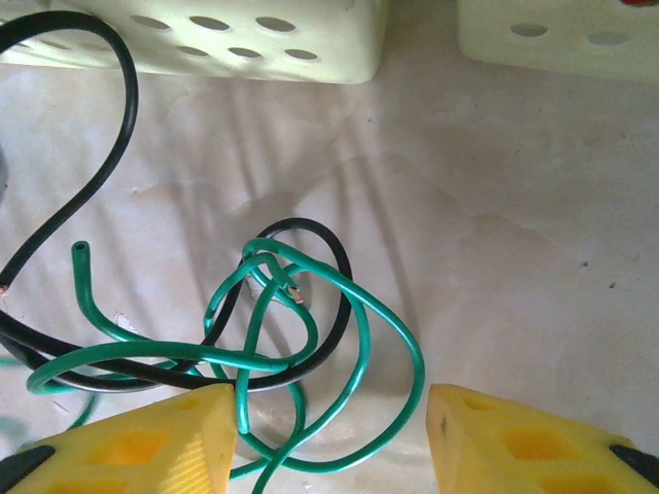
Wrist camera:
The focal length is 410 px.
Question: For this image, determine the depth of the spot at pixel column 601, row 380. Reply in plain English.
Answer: Approximately 0.101 m.

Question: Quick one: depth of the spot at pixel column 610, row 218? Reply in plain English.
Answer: 0.099 m from the camera.

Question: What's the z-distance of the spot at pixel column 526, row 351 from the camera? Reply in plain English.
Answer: 0.105 m, roughly.

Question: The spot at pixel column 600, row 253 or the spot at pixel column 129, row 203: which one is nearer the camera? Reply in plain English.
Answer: The spot at pixel column 600, row 253, I think.

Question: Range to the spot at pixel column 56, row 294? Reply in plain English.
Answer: It's 0.144 m away.

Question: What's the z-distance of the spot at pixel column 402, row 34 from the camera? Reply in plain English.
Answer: It's 0.110 m away.

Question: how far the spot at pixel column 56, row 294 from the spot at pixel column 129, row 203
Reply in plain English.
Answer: approx 0.046 m

